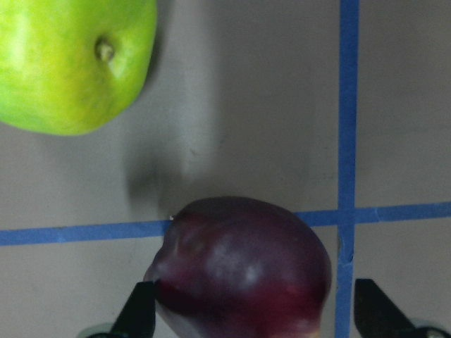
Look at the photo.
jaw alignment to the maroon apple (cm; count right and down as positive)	[-1, -2]
